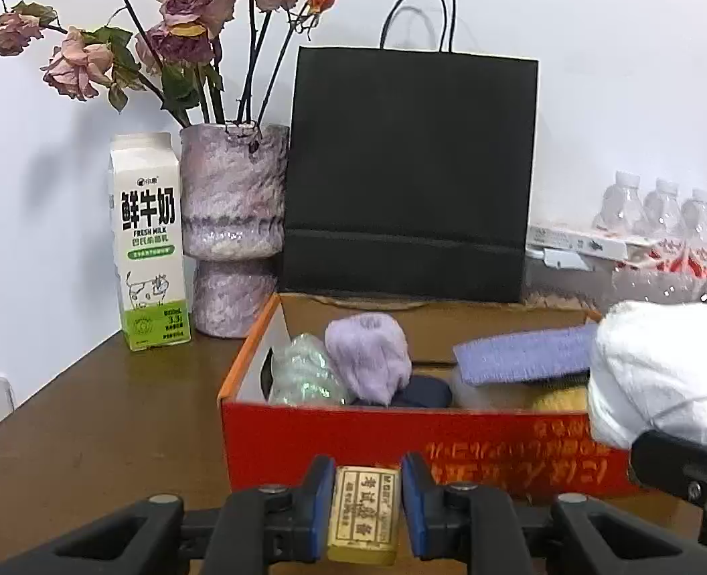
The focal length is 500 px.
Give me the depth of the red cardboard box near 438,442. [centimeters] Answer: The camera is 27.0 cm from the red cardboard box near 438,442.
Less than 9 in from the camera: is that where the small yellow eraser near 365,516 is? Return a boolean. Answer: True
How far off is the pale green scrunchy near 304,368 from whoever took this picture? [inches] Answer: 14.4 in.
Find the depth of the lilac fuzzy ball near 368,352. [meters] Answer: It's 0.339 m away.
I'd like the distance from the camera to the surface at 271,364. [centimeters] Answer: About 39.1 cm.
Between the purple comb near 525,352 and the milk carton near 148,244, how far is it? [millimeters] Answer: They're about 385 mm apart.
